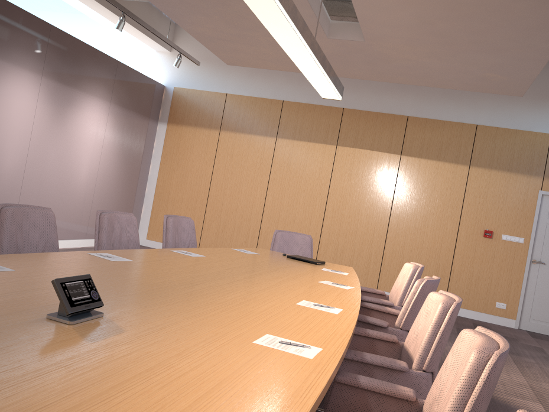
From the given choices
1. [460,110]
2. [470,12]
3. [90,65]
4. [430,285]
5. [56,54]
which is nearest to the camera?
[430,285]

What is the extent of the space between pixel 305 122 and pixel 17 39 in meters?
4.59

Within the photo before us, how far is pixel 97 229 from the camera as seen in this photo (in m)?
4.16

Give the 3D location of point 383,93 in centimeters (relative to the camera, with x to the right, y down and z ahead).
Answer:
(183, -189, 874)

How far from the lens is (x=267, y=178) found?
9.24m

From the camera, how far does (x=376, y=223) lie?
28.5 ft

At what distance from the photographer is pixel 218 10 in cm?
537

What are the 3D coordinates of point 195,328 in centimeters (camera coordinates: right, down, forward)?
(-30, 46, 199)

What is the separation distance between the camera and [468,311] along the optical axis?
8.24 metres

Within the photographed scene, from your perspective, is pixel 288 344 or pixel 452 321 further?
pixel 452 321

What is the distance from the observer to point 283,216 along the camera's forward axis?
9130 millimetres

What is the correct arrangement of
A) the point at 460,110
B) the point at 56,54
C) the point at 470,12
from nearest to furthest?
the point at 470,12, the point at 56,54, the point at 460,110

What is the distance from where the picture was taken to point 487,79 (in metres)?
6.02

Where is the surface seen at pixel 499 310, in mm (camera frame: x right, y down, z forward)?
(3483, 1608, 8098)

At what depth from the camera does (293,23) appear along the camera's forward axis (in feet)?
11.0

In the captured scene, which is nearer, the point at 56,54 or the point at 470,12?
the point at 470,12

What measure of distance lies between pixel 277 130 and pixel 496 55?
4592 mm

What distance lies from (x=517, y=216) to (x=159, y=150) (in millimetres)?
6320

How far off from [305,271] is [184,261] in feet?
3.72

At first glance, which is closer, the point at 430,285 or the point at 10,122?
the point at 430,285

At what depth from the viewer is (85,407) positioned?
3.89ft

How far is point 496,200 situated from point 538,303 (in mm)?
1689

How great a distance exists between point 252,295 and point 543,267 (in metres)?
6.67
